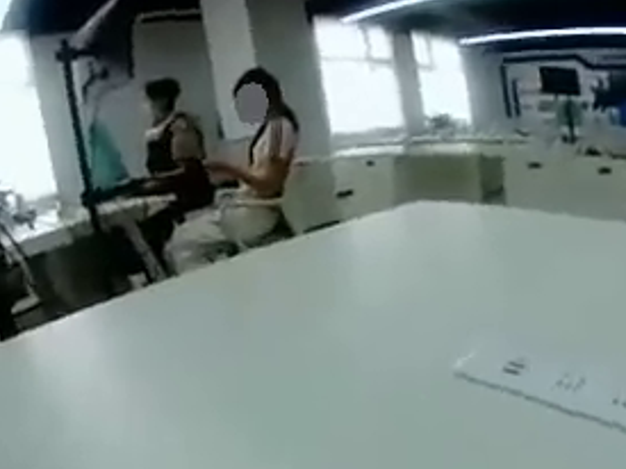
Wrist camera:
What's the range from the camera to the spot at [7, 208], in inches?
roughly 104 in

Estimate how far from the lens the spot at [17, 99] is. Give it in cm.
roughly 366 cm

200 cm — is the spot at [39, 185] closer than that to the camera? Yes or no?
no

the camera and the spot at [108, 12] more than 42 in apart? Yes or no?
yes

